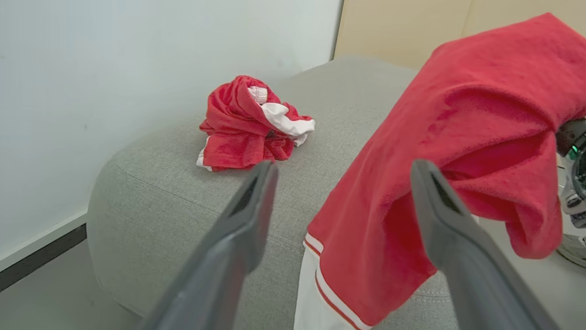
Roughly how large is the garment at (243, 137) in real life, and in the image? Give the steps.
Real span ~ 12.4 cm
Endpoints: (220, 169), (275, 94)
Span in pixels = sqrt((275 - 220)**2 + (169 - 94)**2) = 93 px
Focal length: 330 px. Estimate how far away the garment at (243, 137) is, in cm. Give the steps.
Distance = focal length * real span / span in pixels = 330 * 12.4 / 93 = 44.0 cm
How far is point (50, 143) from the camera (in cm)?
58.9
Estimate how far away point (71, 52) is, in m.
0.573
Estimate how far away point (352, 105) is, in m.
0.699
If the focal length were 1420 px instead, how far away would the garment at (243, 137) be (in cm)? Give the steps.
Distance = focal length * real span / span in pixels = 1420 * 12.4 / 93 = 189.3 cm
